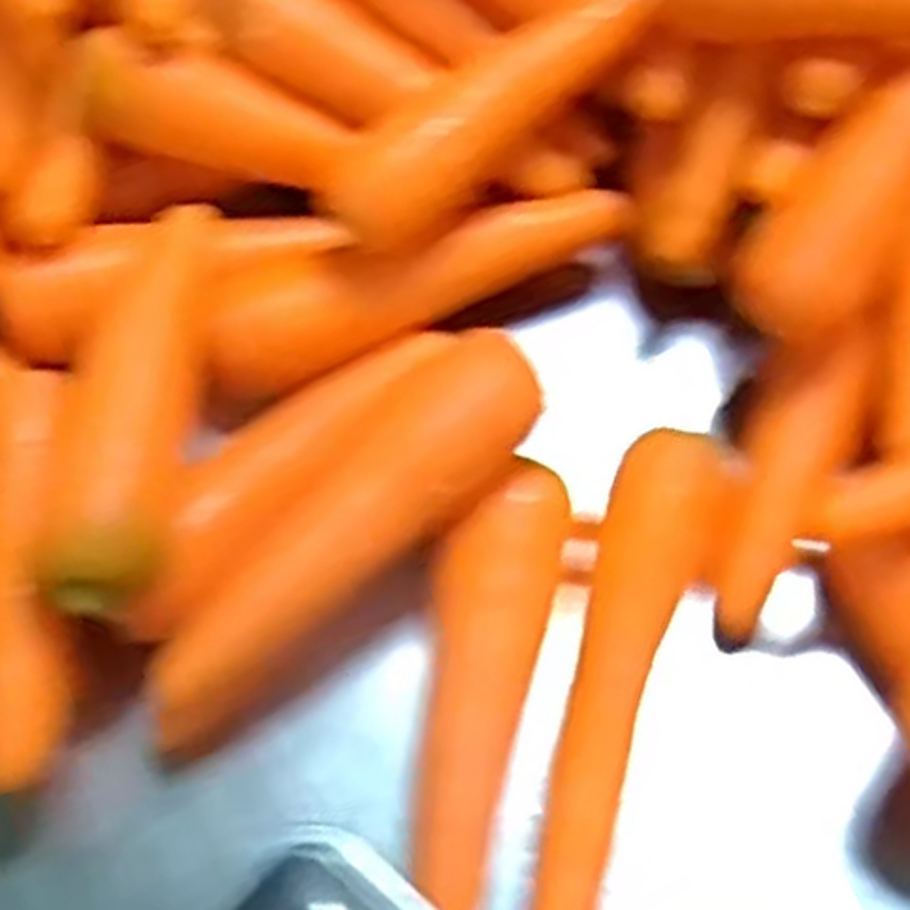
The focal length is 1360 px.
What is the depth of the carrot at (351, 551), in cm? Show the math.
Endpoints: (528, 361), (153, 736)
True size ≈ 18.3 cm
Apparent size = √((528 - 153)² + (736 - 361)²) = 530 px
Depth = focal length × true size / apparent size = 1360 × 18.3 / 530 = 47.0 cm
